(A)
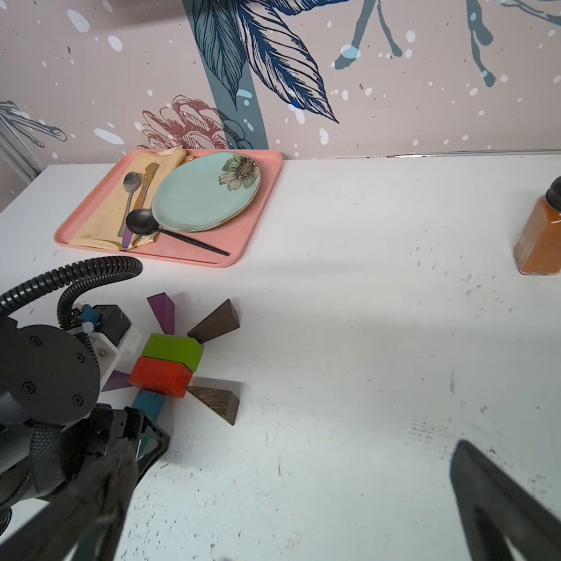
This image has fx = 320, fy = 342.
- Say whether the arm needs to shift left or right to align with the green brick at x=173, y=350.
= left
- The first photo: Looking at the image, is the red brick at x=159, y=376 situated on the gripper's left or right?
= left
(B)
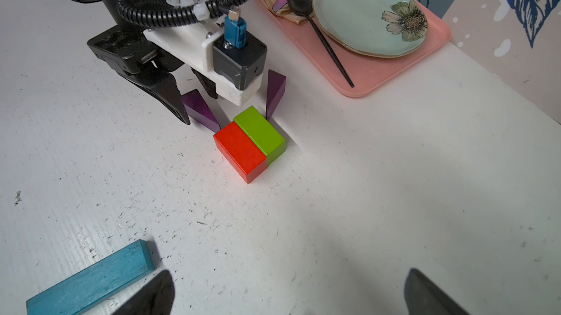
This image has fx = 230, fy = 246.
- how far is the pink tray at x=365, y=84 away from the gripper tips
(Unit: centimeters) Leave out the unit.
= 31.2
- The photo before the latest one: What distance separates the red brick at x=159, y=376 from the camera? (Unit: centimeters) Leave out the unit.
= 35.4
